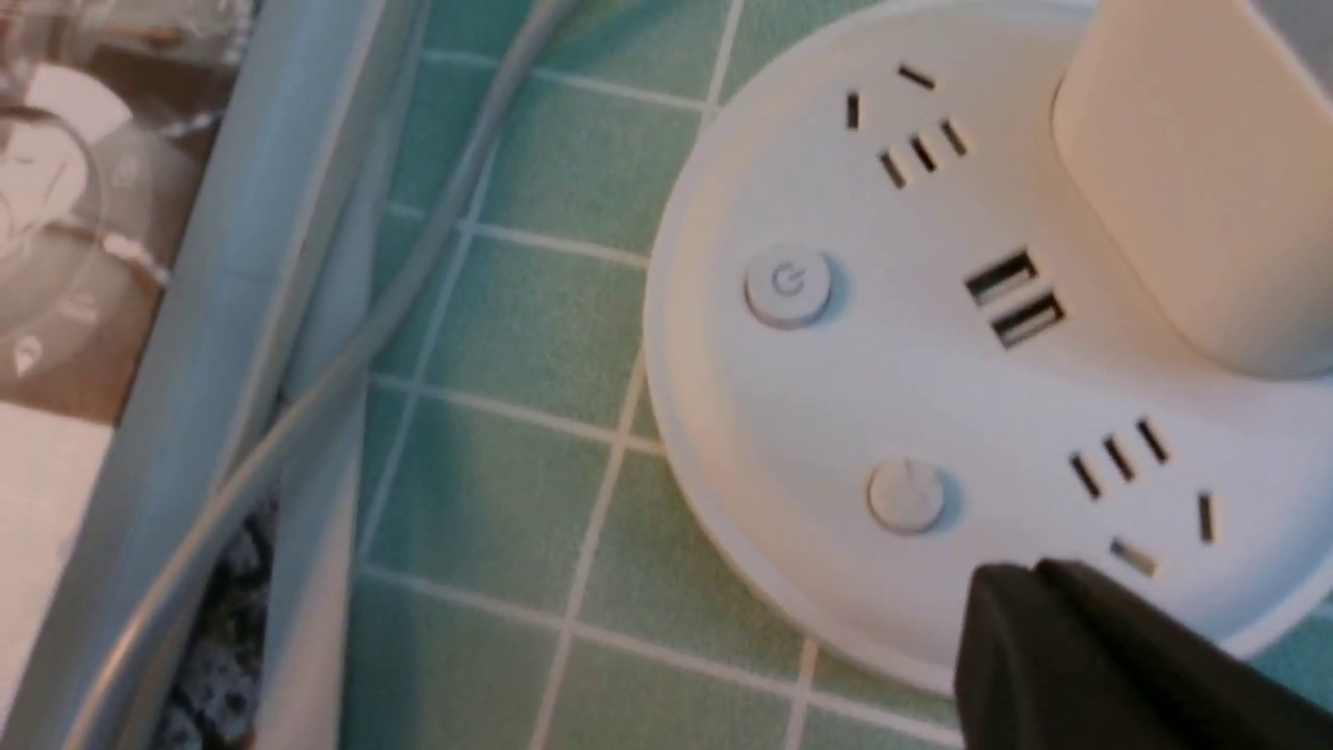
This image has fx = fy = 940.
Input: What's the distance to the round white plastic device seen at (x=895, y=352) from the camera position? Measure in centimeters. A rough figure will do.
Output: 17 cm
